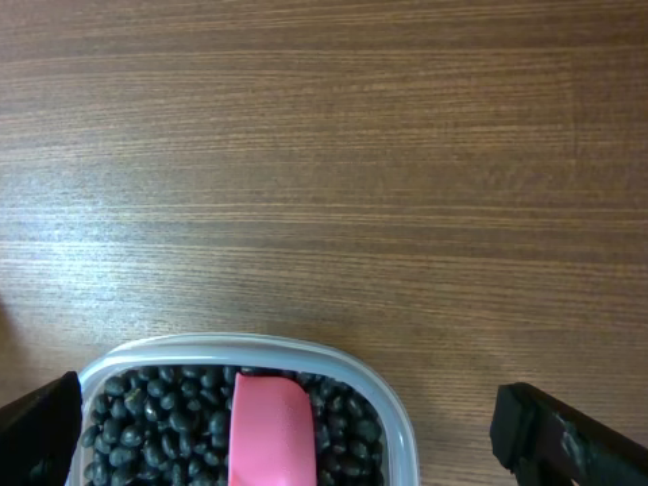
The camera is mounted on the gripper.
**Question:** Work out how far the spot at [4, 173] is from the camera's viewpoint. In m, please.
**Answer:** 0.295

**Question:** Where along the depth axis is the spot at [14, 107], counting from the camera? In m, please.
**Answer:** 0.299

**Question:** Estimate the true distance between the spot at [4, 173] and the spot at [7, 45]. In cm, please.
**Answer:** 9.8

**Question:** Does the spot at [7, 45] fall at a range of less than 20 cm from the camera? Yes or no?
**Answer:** No

